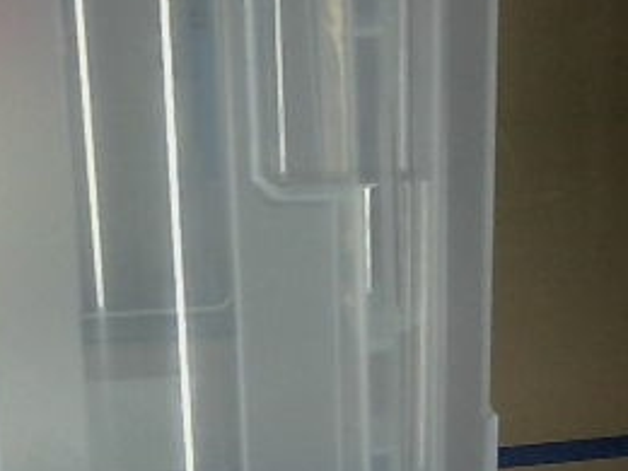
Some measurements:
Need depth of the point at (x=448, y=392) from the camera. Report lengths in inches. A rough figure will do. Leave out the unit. 11
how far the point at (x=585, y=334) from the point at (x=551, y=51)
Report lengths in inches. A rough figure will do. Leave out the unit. 5
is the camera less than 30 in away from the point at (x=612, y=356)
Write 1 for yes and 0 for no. 1
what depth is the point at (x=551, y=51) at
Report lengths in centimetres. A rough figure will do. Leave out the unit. 43
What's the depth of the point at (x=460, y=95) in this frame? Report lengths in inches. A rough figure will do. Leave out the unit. 10
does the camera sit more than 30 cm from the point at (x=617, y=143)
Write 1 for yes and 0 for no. 1
